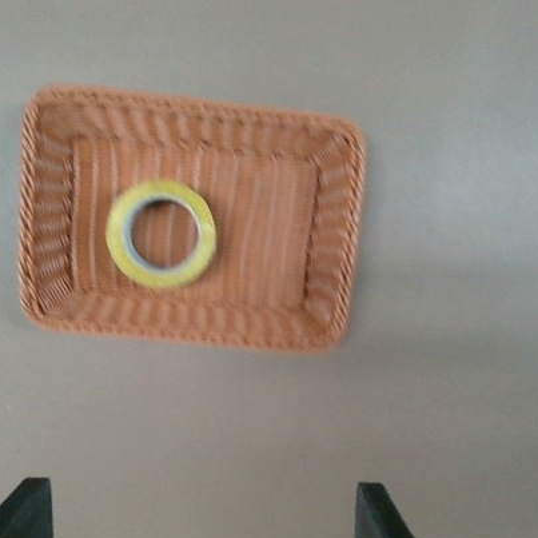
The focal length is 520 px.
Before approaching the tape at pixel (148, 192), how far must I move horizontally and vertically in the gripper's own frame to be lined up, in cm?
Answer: left 8.5 cm / up 15.8 cm
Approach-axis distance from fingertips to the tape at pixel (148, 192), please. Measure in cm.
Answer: 40.2 cm
